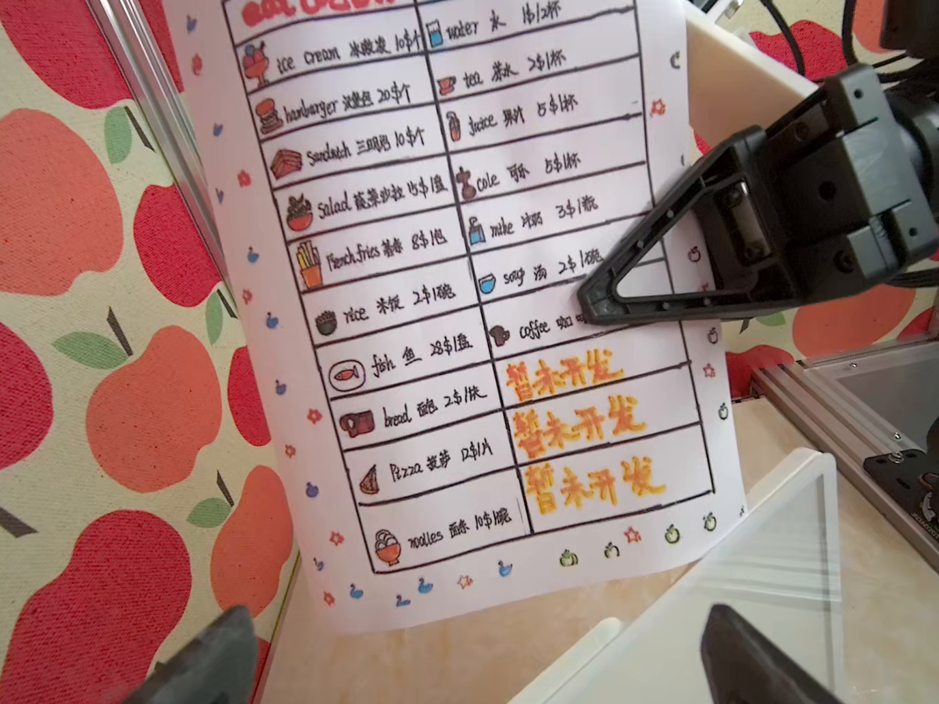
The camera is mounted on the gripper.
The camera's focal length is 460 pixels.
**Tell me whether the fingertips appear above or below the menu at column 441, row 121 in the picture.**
In the picture, the fingertips are below the menu at column 441, row 121.

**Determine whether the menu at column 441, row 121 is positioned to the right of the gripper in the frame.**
no

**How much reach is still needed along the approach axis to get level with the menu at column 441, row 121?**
0.130 metres ahead.

